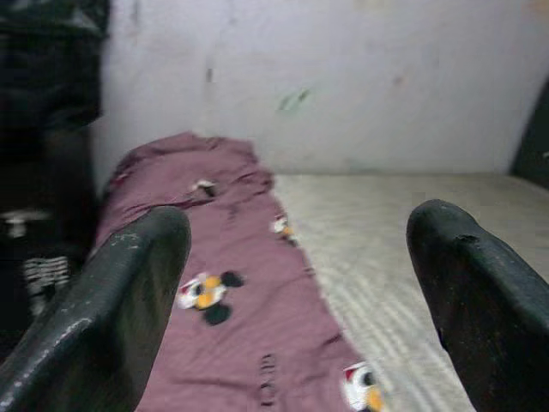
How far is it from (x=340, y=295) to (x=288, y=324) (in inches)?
6.44

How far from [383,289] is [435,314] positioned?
715 millimetres

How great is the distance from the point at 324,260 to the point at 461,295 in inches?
30.49

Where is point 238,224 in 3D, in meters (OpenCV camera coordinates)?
(-0.104, 0.046, 0.894)

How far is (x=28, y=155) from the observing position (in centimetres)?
81.1

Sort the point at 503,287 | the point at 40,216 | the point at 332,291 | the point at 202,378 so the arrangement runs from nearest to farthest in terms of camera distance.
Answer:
1. the point at 503,287
2. the point at 202,378
3. the point at 332,291
4. the point at 40,216

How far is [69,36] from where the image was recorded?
767mm

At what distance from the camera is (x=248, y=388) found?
496 mm

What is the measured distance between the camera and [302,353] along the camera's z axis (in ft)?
1.81

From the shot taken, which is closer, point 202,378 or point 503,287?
point 503,287

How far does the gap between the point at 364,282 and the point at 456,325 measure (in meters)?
0.73

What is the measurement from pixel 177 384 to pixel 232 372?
0.08 meters

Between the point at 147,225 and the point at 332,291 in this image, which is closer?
the point at 147,225

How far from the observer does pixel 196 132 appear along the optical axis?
1204mm

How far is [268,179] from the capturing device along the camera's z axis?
3.753 ft

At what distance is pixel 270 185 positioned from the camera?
115.3 centimetres

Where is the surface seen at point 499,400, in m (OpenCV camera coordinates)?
(0.041, 0.036, 0.065)

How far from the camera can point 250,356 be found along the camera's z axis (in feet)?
1.79

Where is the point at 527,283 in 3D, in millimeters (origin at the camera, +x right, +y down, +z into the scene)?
(44, 14, 61)

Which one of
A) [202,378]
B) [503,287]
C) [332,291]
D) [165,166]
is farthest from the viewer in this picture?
[165,166]

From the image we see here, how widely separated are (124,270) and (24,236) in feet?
3.34

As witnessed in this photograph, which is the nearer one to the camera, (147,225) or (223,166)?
(147,225)

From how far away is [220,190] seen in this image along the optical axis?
101.5 cm
